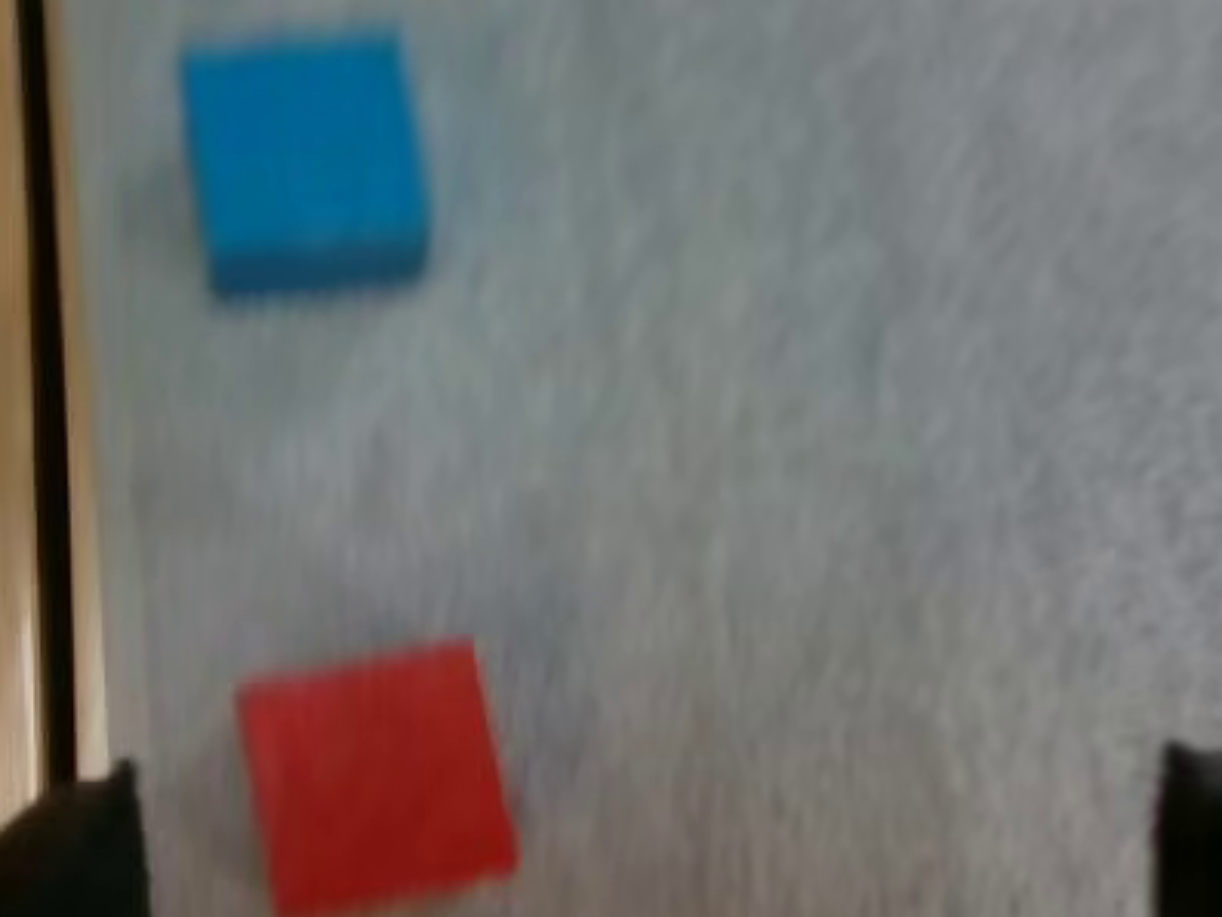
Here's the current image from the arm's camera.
The red cube seen at 373,776 lies at a distance from the blue cube seen at 303,155 of about 107 mm.
The width across the red cube seen at 373,776 works out to 40 mm.
The blue cube seen at 303,155 sits 326 mm from the camera.
The camera is separated from the red cube seen at 373,776 by 301 mm.
